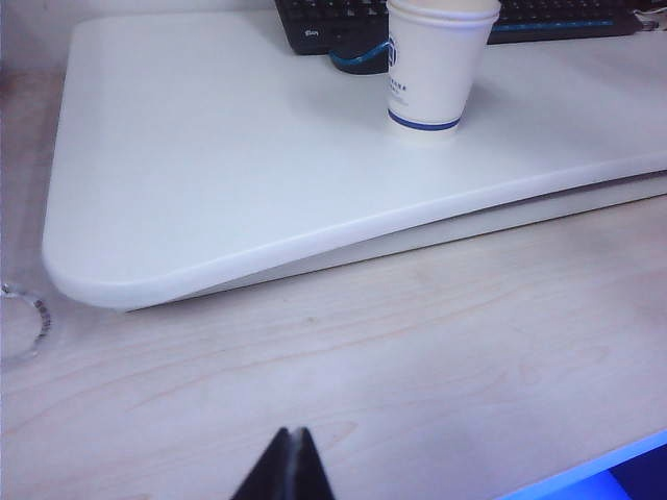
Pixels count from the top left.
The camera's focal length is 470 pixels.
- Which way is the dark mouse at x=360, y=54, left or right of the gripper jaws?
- right
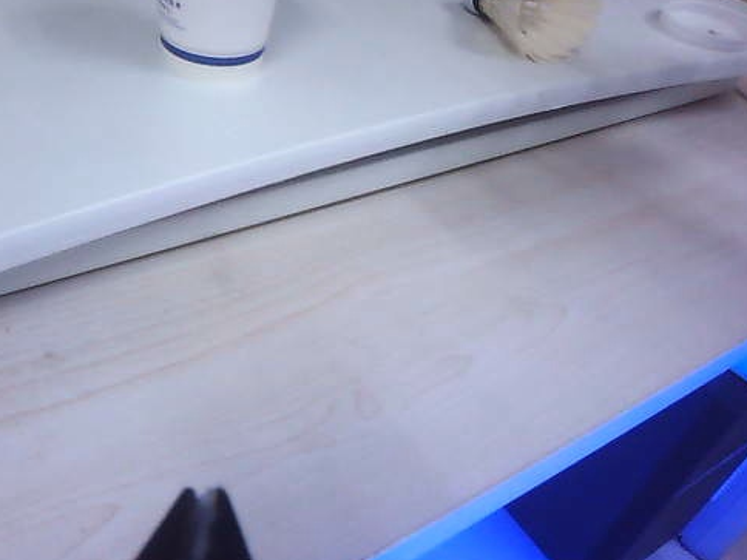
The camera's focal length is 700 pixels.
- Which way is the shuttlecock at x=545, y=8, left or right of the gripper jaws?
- right
